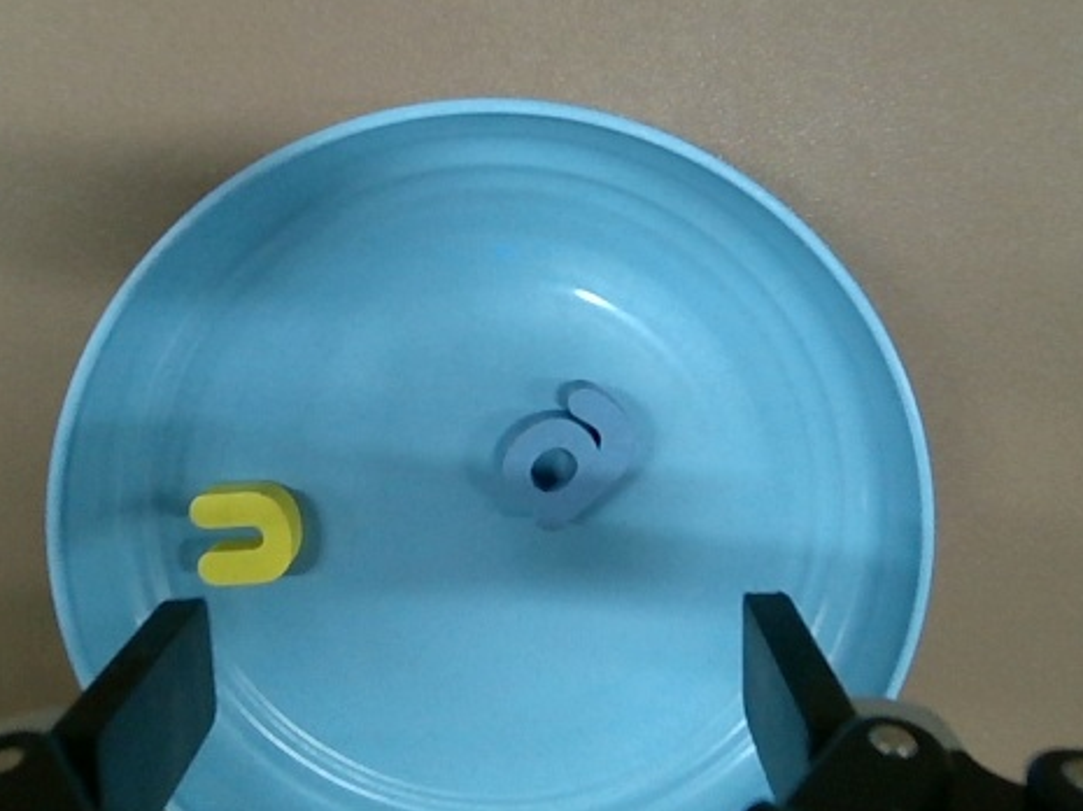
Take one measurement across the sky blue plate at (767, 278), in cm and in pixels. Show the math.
Physical size: about 19.2 cm
Opposite edges: (52, 467), (928, 467)
Size in the image = 928 - 52 = 876 px
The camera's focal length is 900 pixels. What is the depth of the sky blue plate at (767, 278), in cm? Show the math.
Distance from the camera = focal length * physical size / size in the image = 900 * 19.2 / 876 = 19.7 cm
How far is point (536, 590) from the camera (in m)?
0.221
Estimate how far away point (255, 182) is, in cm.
18.9
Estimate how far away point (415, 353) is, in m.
0.214
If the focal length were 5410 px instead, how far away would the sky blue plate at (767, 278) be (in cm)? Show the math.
Distance from the camera = focal length * physical size / size in the image = 5410 * 19.2 / 876 = 118.6 cm
